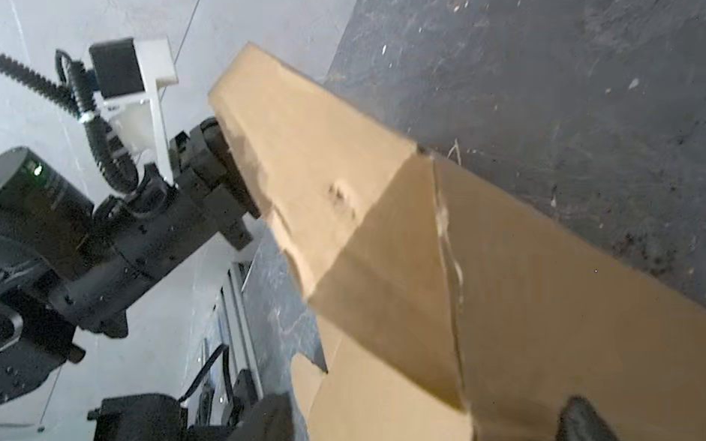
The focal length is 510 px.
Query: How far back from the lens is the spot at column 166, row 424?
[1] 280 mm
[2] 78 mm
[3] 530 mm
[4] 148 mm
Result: [3]
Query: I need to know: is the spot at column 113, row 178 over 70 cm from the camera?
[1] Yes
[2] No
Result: [2]
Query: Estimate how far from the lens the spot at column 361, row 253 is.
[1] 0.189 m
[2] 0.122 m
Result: [2]
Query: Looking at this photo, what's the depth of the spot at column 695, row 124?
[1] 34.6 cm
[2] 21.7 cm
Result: [2]
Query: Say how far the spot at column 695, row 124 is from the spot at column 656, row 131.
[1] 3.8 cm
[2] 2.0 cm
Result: [2]
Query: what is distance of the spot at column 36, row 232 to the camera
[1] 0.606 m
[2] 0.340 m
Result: [2]
